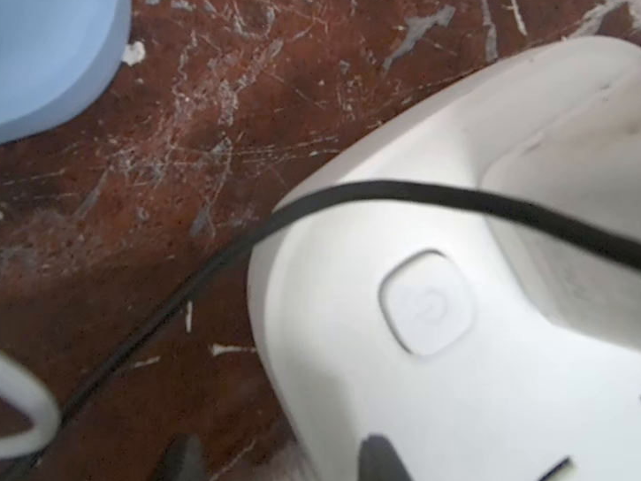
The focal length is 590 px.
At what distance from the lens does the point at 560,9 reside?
145 mm

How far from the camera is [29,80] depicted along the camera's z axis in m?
0.090

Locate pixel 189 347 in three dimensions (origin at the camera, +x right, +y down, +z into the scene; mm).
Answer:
(-28, 20, 131)

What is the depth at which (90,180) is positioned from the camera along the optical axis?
122 mm

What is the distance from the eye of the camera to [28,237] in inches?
4.75

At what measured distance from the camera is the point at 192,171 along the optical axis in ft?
0.417

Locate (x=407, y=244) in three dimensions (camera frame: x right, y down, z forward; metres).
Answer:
(0.015, 0.000, 0.107)

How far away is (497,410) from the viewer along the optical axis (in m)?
0.114

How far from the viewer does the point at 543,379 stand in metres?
0.116

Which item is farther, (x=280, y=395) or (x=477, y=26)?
(x=477, y=26)

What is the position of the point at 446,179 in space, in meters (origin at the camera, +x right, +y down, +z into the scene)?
(0.022, -0.011, 0.106)

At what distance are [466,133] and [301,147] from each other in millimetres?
40

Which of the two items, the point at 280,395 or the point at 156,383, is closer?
the point at 280,395

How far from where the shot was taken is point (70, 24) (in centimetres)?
9.0

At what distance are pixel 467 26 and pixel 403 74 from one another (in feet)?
0.065

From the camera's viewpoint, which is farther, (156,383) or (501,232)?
(156,383)

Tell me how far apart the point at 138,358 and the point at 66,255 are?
2.5 centimetres

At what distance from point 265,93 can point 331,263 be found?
0.045 meters

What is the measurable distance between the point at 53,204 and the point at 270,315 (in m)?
0.053

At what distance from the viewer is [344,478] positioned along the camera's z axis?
109 mm

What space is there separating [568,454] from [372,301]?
4.6 cm
